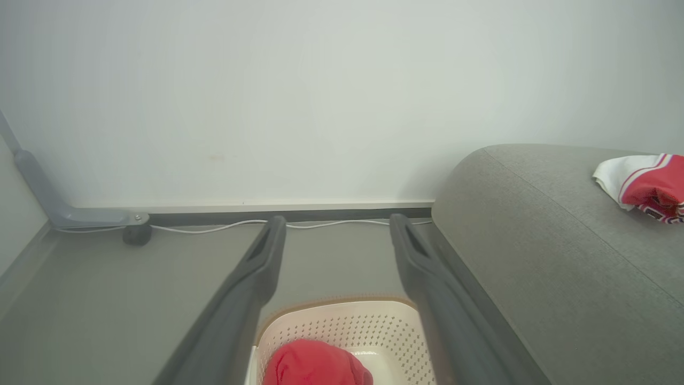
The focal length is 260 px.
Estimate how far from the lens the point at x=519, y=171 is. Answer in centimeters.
50.1 cm
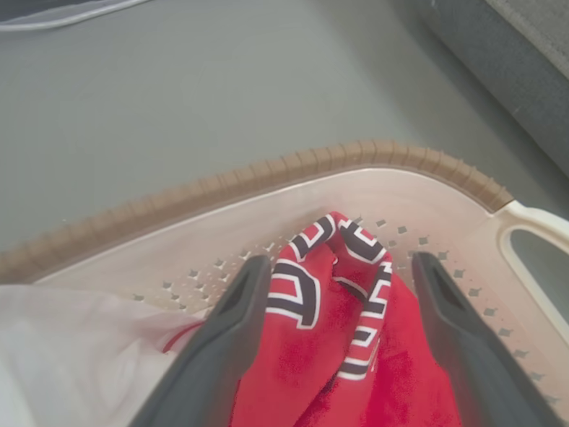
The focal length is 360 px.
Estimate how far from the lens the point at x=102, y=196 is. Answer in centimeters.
31.2 cm
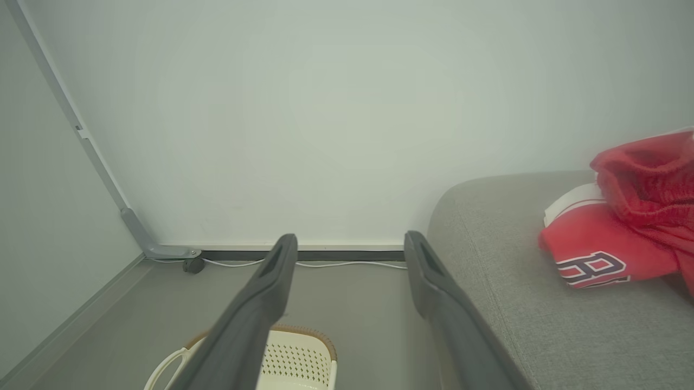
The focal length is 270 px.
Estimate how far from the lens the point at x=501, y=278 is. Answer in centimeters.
29.5 cm
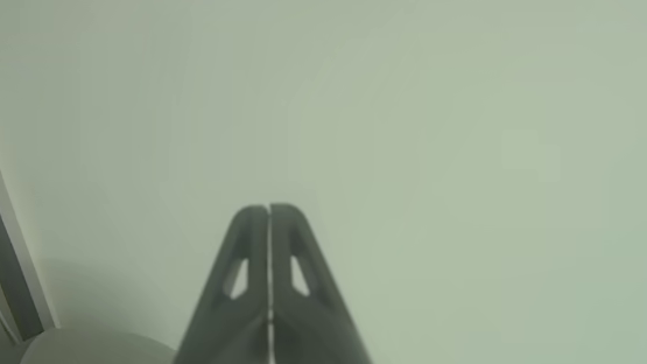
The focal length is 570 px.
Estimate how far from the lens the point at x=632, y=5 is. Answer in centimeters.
63.8 cm
